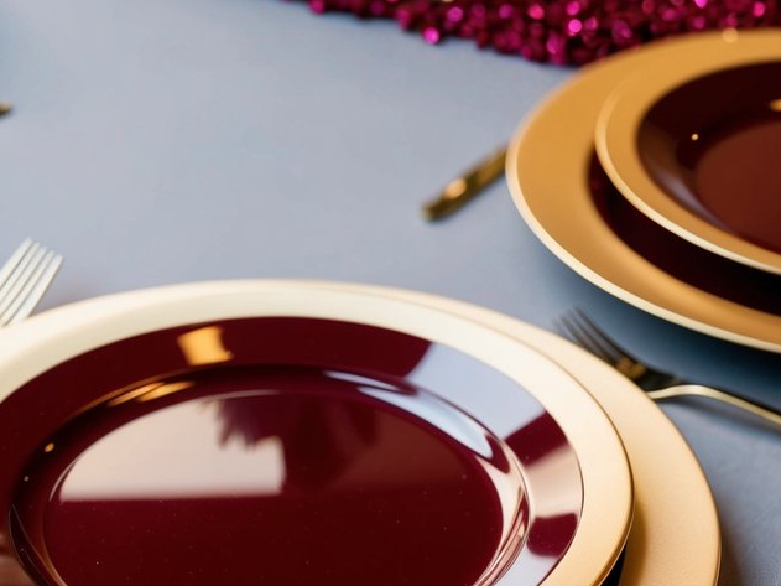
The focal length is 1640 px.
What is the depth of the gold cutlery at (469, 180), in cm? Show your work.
Endpoints: (424, 220), (506, 155)
True size ~ 5.4 cm
Size in the image = sqrt((506 - 424)**2 + (220 - 155)**2) = 105 px
Depth = focal length * true size / size in the image = 1640 * 5.4 / 105 = 84.3 cm
